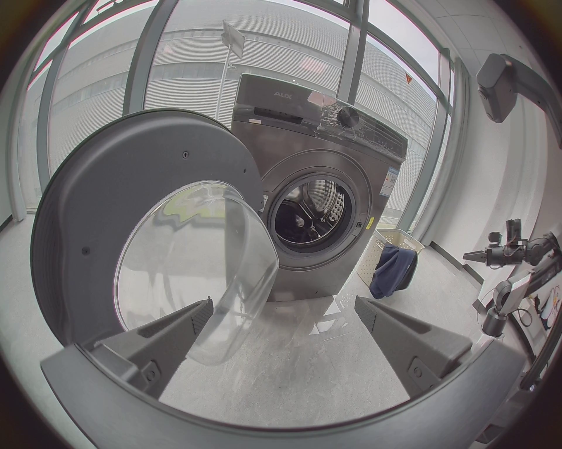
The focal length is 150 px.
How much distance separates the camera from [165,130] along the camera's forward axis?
0.102 m

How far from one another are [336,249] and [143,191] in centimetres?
62.3

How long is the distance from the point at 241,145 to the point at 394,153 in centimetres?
50.8

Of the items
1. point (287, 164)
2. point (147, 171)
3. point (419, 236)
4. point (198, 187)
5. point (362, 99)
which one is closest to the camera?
point (147, 171)

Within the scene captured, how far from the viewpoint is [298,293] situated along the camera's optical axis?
2.273 ft

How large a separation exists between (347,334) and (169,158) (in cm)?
86.6

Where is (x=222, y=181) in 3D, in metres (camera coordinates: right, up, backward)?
(-0.086, 0.064, -0.215)

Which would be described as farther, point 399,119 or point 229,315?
point 399,119

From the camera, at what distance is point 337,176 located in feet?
1.446

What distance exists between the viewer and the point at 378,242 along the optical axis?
0.828 m

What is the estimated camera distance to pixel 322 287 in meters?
0.711

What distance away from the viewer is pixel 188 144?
13.2 centimetres

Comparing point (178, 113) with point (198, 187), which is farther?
point (198, 187)

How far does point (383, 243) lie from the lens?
785mm

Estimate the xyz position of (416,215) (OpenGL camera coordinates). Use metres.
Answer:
(1.829, 0.113, -1.633)

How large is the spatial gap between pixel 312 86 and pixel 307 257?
1148mm

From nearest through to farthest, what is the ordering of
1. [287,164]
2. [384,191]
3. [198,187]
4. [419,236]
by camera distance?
[198,187], [287,164], [384,191], [419,236]

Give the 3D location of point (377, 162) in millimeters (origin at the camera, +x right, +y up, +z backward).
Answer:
(321, 207, -431)

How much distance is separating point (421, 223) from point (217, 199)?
8.146ft

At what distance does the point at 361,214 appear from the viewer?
537 mm

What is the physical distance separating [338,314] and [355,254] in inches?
13.57

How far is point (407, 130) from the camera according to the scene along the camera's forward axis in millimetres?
1188

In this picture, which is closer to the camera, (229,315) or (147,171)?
(147,171)
